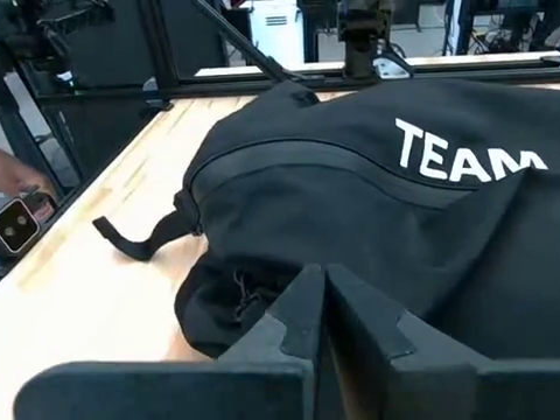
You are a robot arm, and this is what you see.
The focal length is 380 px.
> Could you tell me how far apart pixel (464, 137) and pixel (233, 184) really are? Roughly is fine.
19 cm
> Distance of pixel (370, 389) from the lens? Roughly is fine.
7 cm
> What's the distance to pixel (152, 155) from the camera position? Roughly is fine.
55 cm
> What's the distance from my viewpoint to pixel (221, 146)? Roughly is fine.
23 cm
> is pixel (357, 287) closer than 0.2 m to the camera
yes
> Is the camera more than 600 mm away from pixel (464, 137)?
no
